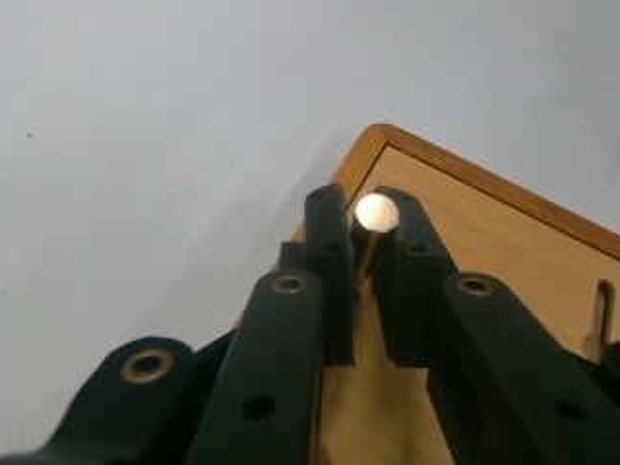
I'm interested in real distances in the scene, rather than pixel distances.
What is the Euclidean distance between the spot at <165, 62> and the spot at <163, 107>?
Answer:
about 24 mm
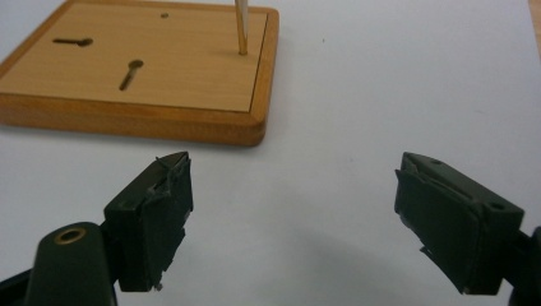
What is the Euclidean distance between the spot at <167, 70> and the spot at <190, 293>?
Answer:
about 129 mm
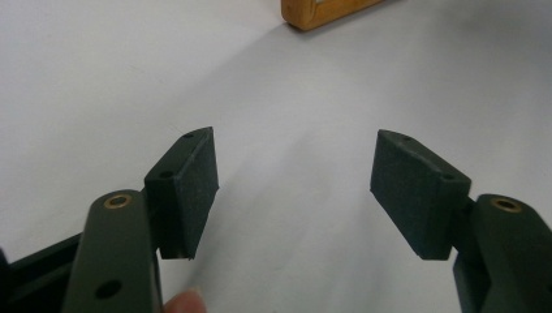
What is the Euclidean distance between the spot at <64, 52> and the spot at <110, 161>?
Answer:
about 74 mm
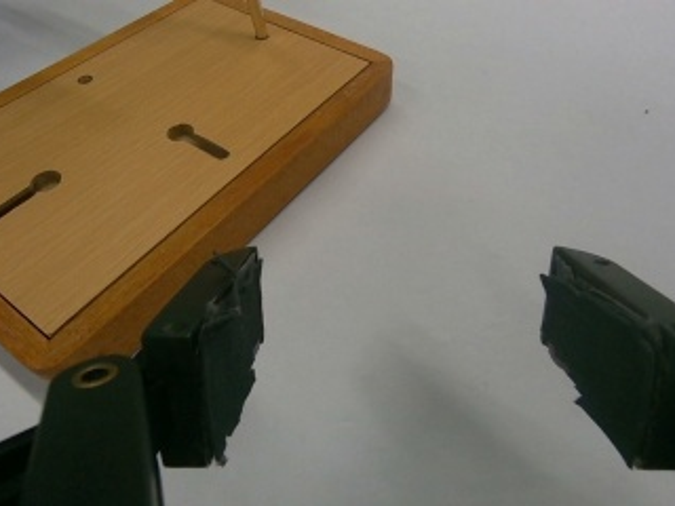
What is the Euclidean distance between the spot at <93, 159> and the spot at <20, 410>?
Answer:
about 84 mm
